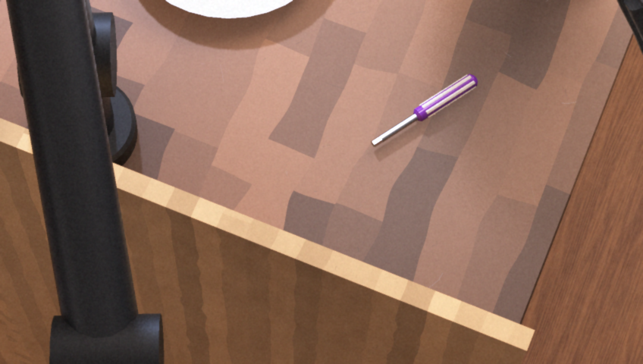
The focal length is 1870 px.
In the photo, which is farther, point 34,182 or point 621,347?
point 621,347

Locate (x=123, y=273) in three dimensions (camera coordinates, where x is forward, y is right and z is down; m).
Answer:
(1.489, -0.158, 0.073)

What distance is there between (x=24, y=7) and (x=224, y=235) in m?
0.302

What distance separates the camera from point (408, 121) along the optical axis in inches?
76.35

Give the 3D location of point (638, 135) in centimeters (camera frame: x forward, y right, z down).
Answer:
(283.3, 48.1, -7.1)

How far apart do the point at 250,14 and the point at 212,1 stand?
0.045 metres

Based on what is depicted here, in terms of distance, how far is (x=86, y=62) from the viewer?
1.475 metres

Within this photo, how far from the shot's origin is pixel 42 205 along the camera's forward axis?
1.492 meters

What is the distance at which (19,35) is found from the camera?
1.468m

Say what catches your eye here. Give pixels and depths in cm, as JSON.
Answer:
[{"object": "screwdriver", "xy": [432, 105], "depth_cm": 194.2}]

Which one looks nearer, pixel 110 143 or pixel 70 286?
pixel 70 286

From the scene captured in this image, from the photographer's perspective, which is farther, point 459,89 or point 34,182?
point 459,89

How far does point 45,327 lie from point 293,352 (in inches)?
18.09

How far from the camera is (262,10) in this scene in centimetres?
196.8

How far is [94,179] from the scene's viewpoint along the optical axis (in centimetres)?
147.3

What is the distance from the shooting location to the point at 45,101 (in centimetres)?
146.4

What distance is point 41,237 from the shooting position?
1.899 m

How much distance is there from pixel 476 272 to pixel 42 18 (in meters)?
0.616
